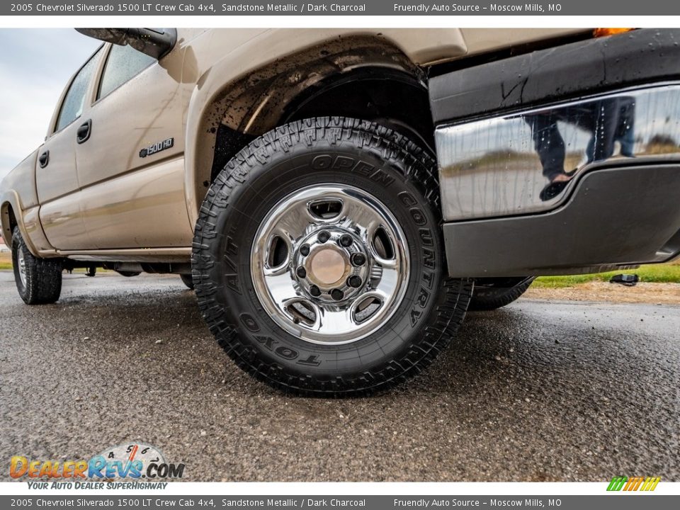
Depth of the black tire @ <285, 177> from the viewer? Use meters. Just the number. 1.26
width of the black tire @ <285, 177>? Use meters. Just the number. 0.75
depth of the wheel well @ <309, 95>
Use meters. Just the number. 1.44
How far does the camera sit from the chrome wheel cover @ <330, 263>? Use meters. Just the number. 1.26
